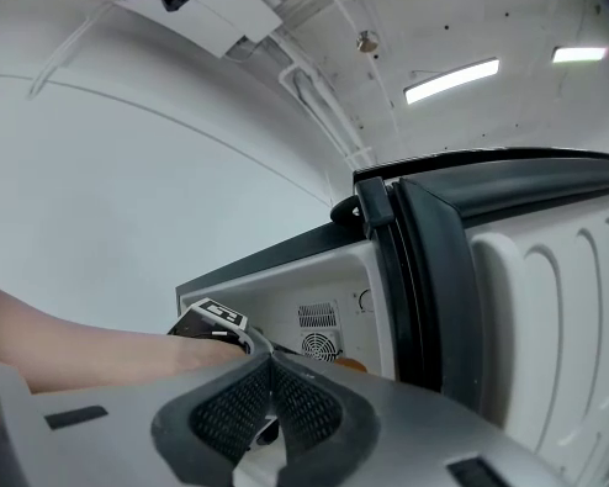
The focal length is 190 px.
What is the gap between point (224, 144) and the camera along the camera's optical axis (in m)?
0.96

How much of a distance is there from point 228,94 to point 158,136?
0.82 meters

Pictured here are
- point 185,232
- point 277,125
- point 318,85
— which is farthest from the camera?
point 277,125

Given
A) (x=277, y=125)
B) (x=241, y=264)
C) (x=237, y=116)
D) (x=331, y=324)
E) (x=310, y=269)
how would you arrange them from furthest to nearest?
1. (x=277, y=125)
2. (x=237, y=116)
3. (x=331, y=324)
4. (x=241, y=264)
5. (x=310, y=269)

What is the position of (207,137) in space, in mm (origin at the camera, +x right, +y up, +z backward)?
(-501, 586, -852)

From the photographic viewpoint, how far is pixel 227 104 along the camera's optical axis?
1074mm

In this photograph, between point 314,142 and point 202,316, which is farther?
point 314,142

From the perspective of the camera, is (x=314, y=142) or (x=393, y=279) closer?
(x=393, y=279)

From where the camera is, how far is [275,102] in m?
1.73

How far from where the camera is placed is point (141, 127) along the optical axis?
0.54m

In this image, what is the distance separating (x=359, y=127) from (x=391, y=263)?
3393mm

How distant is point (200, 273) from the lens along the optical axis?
639 mm

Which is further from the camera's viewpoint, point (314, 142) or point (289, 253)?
point (314, 142)

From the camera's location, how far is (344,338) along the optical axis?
0.31m

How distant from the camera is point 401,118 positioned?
2597 millimetres

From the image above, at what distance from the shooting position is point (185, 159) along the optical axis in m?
0.71

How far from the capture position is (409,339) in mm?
65

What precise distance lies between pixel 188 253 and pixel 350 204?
2.280 feet

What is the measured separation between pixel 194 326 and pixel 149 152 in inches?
31.29

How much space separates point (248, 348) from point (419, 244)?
0.17 metres

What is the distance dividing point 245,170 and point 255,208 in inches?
10.05

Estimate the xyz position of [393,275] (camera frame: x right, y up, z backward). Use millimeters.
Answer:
(36, -12, -72)

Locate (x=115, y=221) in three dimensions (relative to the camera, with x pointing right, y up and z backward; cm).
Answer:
(-59.6, 8.5, -41.5)
